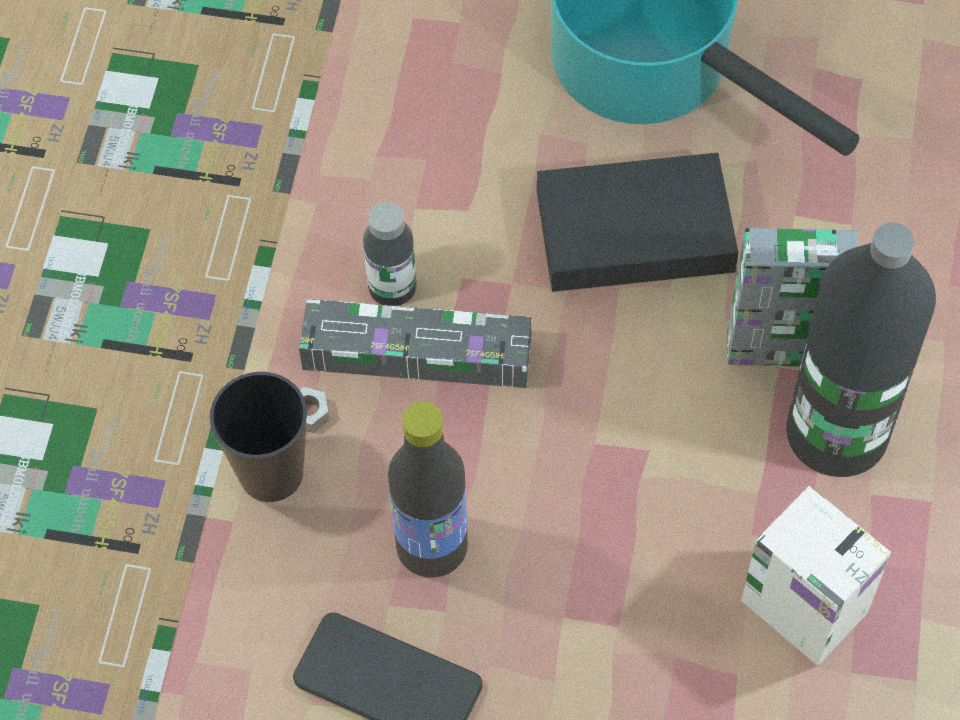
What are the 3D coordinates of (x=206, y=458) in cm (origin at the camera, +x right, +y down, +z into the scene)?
(-33.1, 11.9, 265.0)

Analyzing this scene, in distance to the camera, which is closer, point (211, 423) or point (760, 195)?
point (211, 423)

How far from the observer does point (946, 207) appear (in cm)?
197.7

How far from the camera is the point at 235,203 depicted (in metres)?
2.825

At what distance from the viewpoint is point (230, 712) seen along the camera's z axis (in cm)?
175.7

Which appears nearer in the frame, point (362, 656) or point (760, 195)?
point (362, 656)

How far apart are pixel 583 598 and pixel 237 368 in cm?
100.4

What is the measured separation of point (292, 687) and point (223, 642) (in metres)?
0.070

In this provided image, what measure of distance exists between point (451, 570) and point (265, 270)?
103.8 cm

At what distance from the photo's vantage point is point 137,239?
280.0 centimetres

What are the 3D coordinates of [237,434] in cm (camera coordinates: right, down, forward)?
(-20.3, 6.2, 182.8)

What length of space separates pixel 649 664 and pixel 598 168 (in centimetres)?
45.9

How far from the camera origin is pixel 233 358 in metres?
2.716

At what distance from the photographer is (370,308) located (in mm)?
1889

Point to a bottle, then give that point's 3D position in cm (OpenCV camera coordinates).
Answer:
(389,256), at (-7.7, -8.8, 186.2)

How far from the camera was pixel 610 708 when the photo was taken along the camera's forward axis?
175.5 cm

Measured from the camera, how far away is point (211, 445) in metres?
2.659

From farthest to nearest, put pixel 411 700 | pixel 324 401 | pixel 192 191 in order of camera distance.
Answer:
pixel 192 191, pixel 324 401, pixel 411 700
